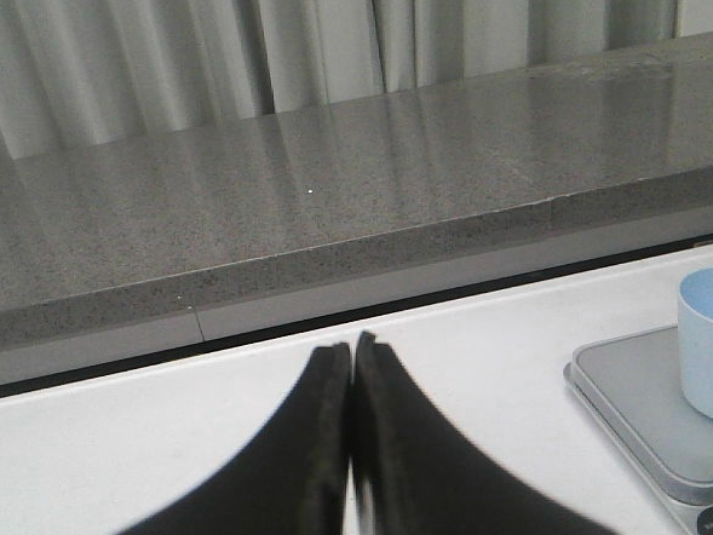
Q: How far is point (x=279, y=207) from where the picture was taken?
A: Approximately 68.3 cm
Q: Not the pixel distance, the real one: how far is point (x=282, y=239) from point (x=362, y=433)?
A: Approximately 51.0 cm
Q: From the camera, how far is point (x=282, y=239)?
A: Approximately 60.3 cm
